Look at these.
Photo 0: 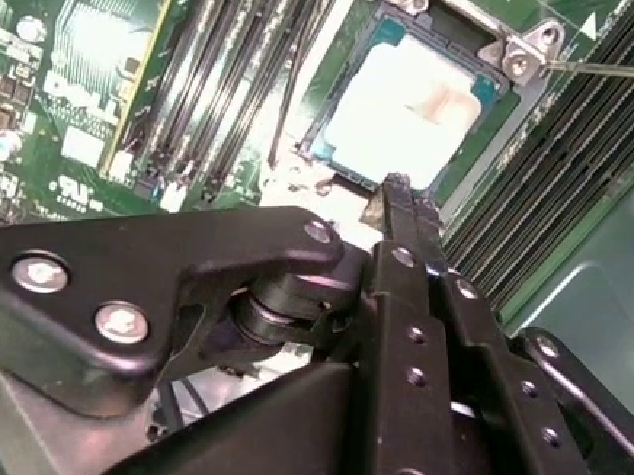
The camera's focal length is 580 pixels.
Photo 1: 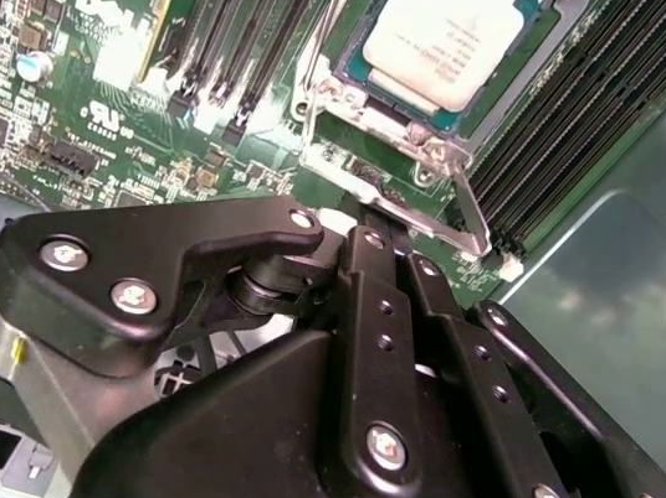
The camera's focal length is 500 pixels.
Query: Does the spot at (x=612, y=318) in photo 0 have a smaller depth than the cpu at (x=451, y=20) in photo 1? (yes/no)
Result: no
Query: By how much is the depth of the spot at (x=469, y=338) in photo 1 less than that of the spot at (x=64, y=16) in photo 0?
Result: 9.7 centimeters
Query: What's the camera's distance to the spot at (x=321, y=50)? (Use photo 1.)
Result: ~17.0 centimeters
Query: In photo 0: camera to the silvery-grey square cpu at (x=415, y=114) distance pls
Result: ~19.4 centimeters
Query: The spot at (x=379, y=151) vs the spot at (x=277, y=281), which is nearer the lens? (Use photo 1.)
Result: the spot at (x=277, y=281)
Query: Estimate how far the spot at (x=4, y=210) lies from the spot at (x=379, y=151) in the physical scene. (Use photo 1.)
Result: ~17.3 centimeters
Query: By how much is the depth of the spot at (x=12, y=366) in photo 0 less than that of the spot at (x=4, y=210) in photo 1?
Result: 15.5 centimeters
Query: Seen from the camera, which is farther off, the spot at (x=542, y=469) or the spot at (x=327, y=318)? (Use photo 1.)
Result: the spot at (x=327, y=318)
